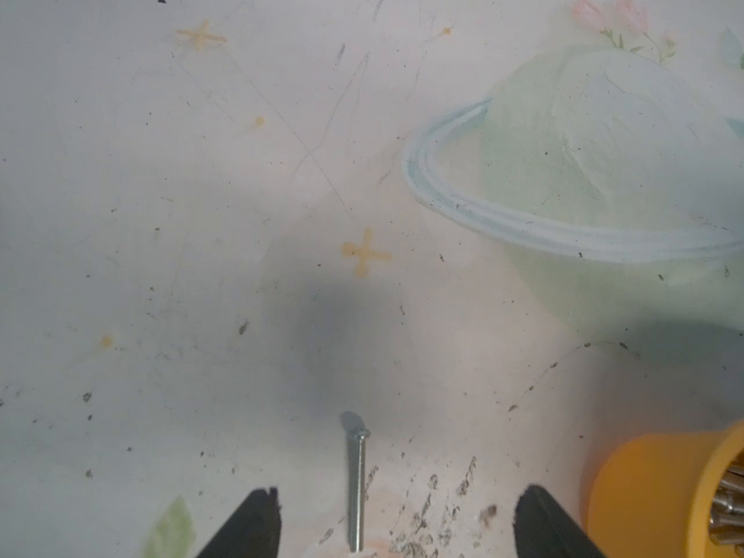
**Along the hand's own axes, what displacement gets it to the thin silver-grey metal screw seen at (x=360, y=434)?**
1.5 centimeters to the left, then 4.4 centimeters down, then 5.6 centimeters forward

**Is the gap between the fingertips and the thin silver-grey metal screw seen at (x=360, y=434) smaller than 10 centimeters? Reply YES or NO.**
YES

